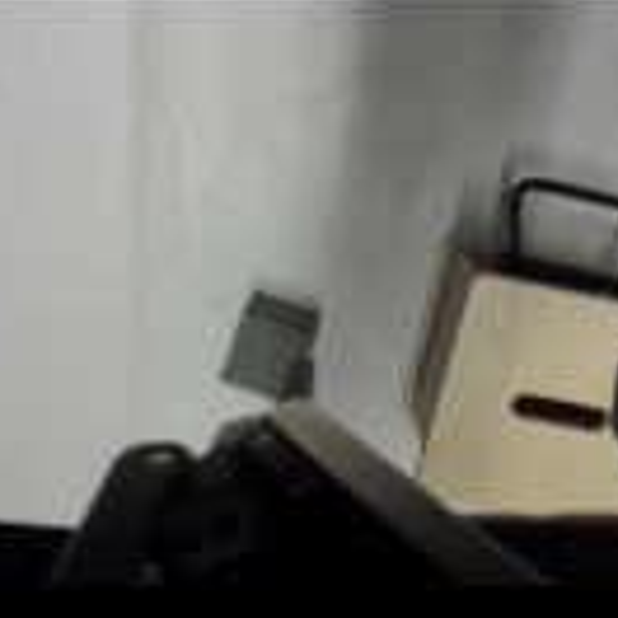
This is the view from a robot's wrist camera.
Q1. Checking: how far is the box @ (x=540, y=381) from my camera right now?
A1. Approximately 34 centimeters

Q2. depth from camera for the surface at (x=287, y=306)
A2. Approximately 45 centimeters

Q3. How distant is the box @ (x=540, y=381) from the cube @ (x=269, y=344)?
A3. Approximately 18 centimeters

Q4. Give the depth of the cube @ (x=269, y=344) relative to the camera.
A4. Approximately 41 centimeters

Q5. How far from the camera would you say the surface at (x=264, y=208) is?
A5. Approximately 43 centimeters

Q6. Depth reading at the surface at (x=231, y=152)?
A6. Approximately 42 centimeters

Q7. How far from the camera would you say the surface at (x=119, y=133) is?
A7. Approximately 42 centimeters

